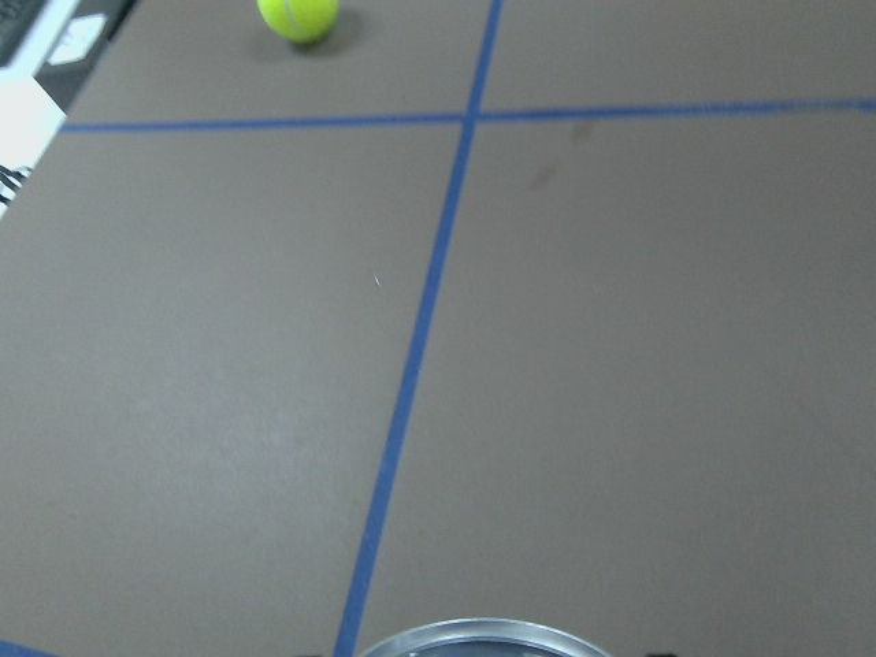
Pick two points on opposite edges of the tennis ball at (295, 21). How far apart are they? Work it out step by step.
True span ≈ 6.1 cm
Edges: (266, 21), (334, 21)
Apparent span = 334 - 266 = 68 px
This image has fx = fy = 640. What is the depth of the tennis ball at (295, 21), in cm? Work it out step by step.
Distance = focal length · true span / apparent span = 640 · 6.1 / 68 = 57.4 cm
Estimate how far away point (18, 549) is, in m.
0.376
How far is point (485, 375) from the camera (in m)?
0.374
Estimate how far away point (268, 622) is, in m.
0.322
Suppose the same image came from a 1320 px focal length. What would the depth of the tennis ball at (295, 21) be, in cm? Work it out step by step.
Distance = focal length · true span / apparent span = 1320 · 6.1 / 68 = 118.4 cm
